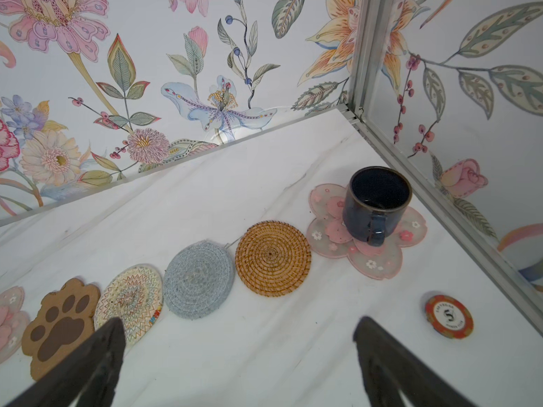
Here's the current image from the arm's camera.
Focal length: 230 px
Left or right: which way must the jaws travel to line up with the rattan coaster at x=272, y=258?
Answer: right
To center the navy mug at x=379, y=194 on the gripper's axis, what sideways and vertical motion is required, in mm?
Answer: right: 189 mm, then down: 47 mm
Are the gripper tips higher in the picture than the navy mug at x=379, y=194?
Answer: no
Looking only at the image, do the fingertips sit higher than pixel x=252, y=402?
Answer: yes
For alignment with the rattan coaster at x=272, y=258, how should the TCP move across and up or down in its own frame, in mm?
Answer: right: 53 mm, then down: 134 mm
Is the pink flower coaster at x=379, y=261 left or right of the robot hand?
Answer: right
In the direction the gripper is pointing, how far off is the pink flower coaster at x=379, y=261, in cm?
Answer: approximately 17.0 cm
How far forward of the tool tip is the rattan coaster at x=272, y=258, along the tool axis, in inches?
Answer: approximately 7.8 in
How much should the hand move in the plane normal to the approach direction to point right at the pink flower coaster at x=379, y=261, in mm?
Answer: right: 186 mm, then down: 116 mm
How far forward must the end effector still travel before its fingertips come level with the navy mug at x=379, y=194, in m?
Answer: approximately 0.210 m
